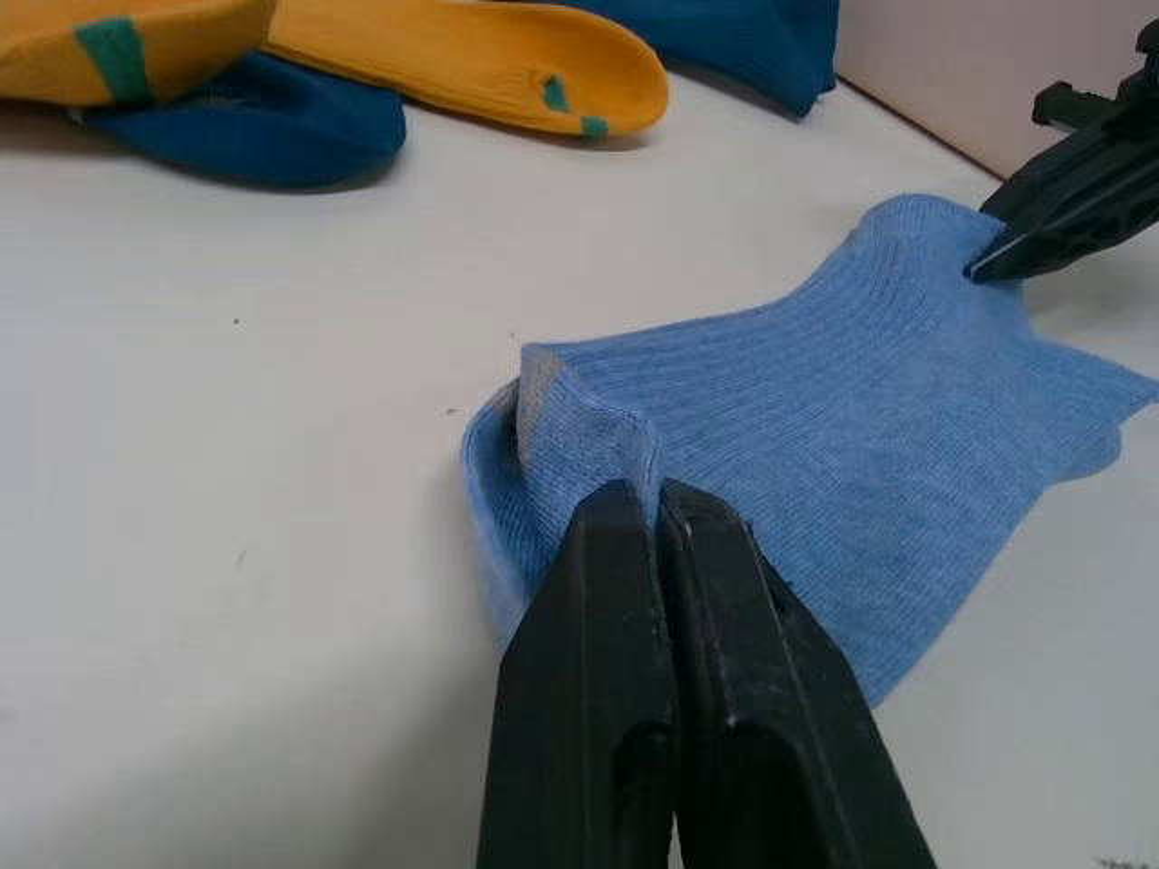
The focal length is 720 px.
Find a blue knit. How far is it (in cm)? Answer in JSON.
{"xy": [882, 415], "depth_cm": 15.8}
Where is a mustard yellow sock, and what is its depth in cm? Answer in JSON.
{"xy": [526, 64], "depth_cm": 26.0}
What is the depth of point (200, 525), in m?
0.112
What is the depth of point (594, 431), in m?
0.105
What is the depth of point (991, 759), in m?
0.119
